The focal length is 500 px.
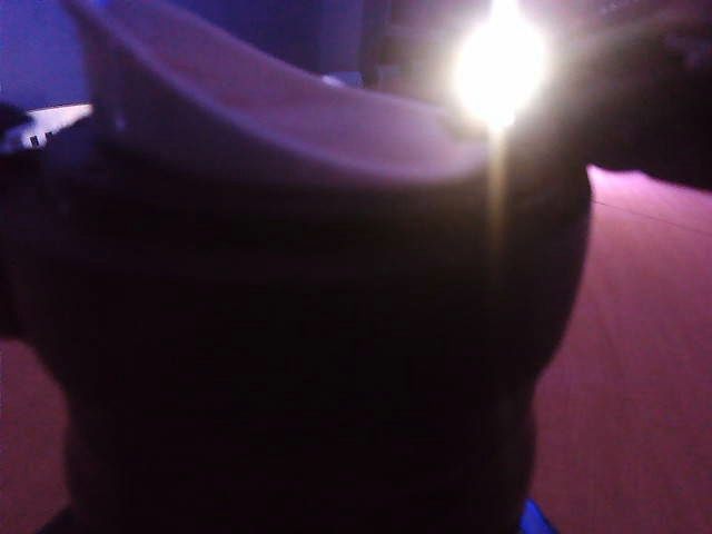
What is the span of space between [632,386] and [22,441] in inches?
16.10

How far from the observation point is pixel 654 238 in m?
0.744

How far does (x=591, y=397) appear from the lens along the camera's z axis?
37.0 cm

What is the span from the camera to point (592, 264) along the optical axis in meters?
0.622

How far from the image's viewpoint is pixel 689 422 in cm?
35.4

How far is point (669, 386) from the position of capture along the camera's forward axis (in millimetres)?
393

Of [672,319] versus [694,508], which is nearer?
[694,508]

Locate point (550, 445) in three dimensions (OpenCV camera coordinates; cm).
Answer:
(11.8, 11.3, 31.9)

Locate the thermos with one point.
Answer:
(313,335)

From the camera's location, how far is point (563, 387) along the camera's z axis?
379 mm

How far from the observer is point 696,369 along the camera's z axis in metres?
0.420

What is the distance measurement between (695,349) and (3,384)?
1.765ft

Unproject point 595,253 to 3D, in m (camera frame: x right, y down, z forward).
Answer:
(0.304, -0.016, 0.662)

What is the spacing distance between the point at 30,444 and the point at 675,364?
468 mm

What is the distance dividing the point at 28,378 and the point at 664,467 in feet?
1.328

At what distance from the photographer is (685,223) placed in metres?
0.833

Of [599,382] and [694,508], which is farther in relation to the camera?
[599,382]

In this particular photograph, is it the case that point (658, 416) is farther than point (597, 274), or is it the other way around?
point (597, 274)
